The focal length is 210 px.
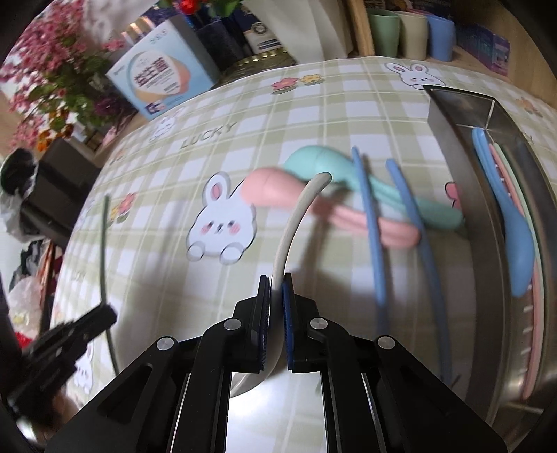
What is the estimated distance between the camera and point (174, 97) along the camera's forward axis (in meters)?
0.460

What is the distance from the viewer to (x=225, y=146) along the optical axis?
0.770 feet

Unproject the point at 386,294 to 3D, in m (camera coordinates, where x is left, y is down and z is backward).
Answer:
(-0.067, 0.038, -0.113)

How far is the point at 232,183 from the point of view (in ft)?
0.657

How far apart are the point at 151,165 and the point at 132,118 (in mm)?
717

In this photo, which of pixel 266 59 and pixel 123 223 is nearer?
pixel 123 223

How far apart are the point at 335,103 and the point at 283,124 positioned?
0.067m

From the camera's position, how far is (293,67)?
0.293 m

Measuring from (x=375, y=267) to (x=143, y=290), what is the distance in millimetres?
208

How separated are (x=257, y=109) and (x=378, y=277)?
0.808 ft

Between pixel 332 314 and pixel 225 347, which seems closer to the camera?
pixel 225 347

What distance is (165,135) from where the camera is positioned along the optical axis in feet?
1.091

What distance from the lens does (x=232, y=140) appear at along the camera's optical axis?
23.5 cm

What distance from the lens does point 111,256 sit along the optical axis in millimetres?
234

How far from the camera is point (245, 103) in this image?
27.4 cm

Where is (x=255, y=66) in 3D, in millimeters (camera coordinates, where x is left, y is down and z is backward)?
(49, -417, -424)

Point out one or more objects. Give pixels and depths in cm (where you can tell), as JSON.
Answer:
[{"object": "steel tray", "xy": [449, 115]}, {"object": "blue spoon", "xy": [515, 237]}, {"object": "beige spoon", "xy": [296, 223], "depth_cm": 11.4}, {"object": "teal spoon", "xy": [316, 161], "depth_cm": 15.6}, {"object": "pink spoon", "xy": [278, 190], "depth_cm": 15.9}]

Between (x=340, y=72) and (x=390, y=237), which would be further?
(x=340, y=72)
